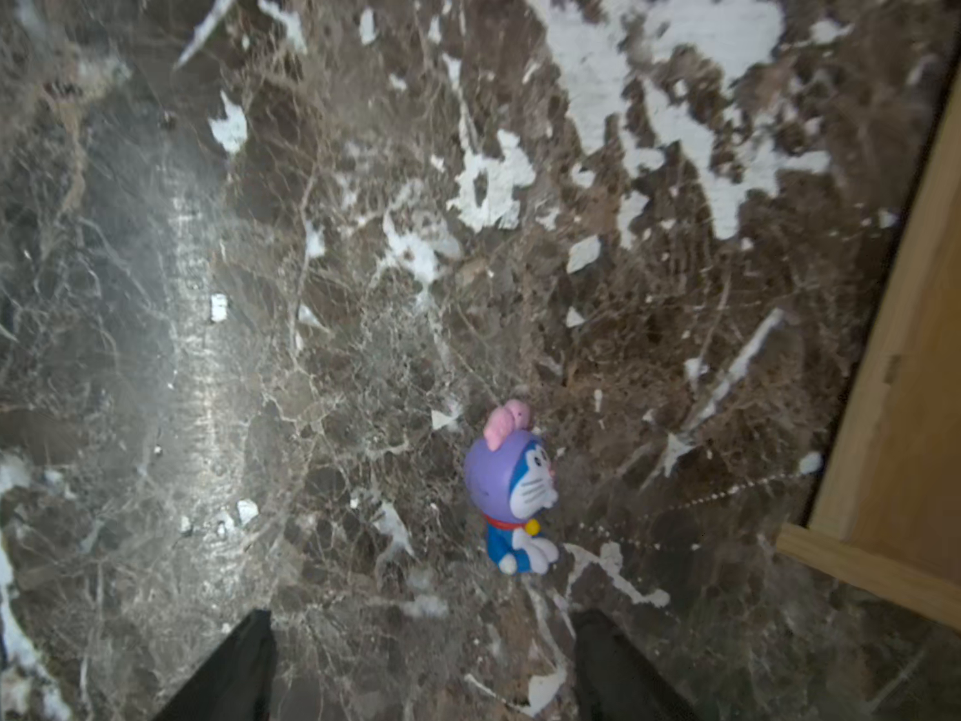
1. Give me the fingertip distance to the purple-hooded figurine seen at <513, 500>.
4.9 centimetres away.
